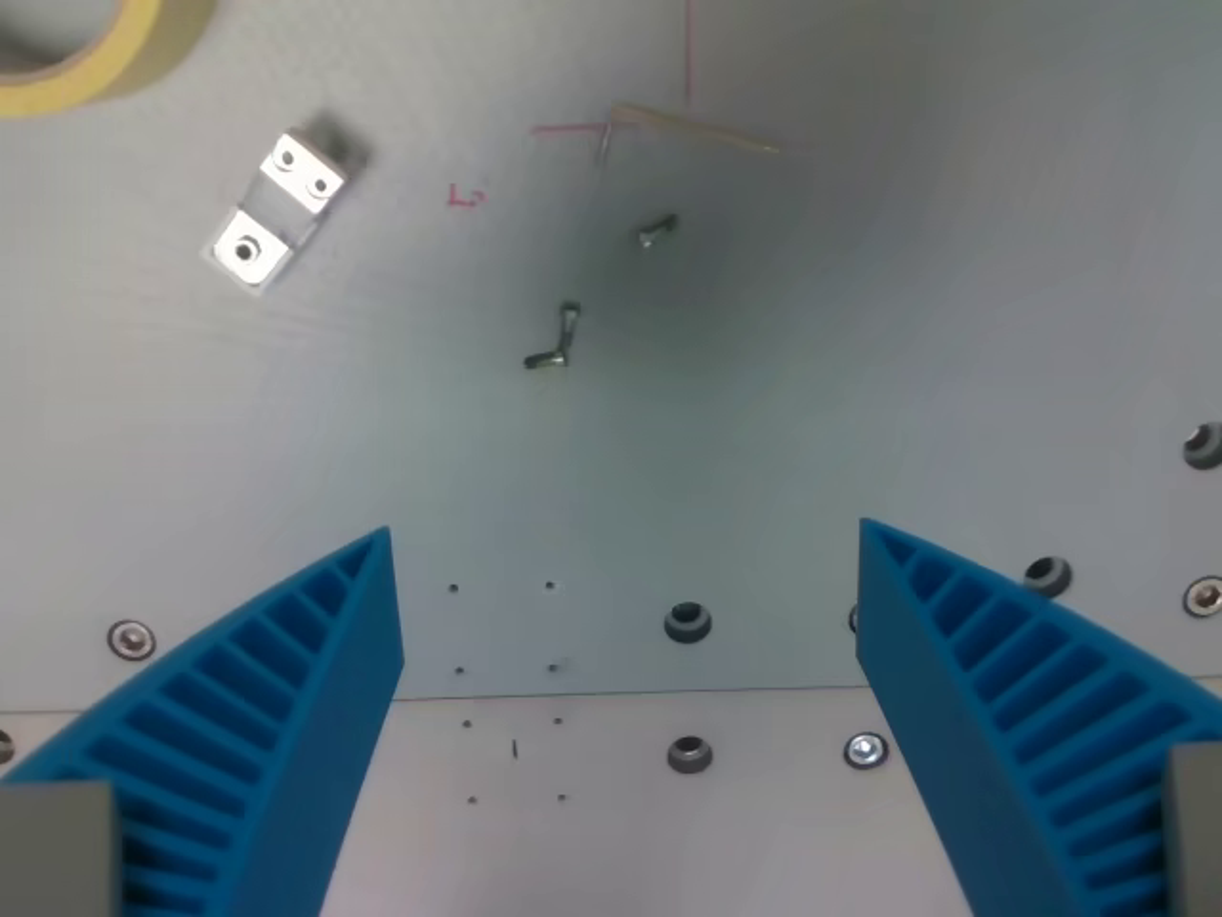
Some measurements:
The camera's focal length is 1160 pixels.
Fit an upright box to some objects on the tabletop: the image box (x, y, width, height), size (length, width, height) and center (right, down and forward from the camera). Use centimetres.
1. white metal bracket: [206, 132, 142, 160]; [5.1, 2.3, 2.9]; [-10.4, -7.8, 37.0] cm

